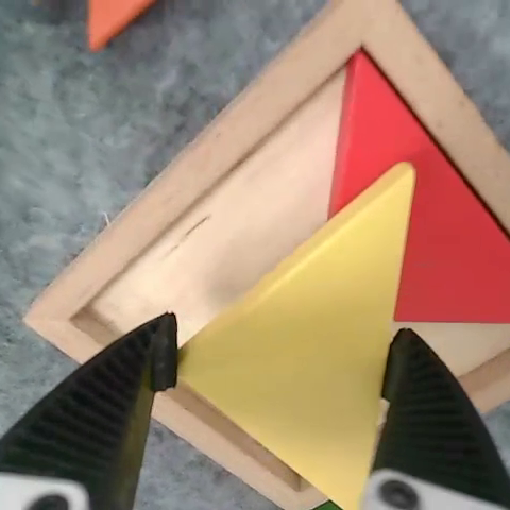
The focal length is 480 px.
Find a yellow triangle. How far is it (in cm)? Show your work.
Location: (289, 361)
Endpoints: (223, 312), (390, 339)
Size in pixels = sqrt((390 - 223)**2 + (339 - 312)**2) = 169 px
Actual size ~ 4.0 cm
Depth = focal length * actual size / size in pixels = 480 * 4.0 / 169 = 11.4 cm
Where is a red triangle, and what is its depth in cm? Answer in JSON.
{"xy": [466, 273], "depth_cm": 12.6}
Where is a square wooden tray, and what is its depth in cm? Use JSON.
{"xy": [242, 197], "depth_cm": 12.5}
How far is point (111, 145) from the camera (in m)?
0.123
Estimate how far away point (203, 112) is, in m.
0.119
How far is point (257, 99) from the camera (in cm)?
10.9
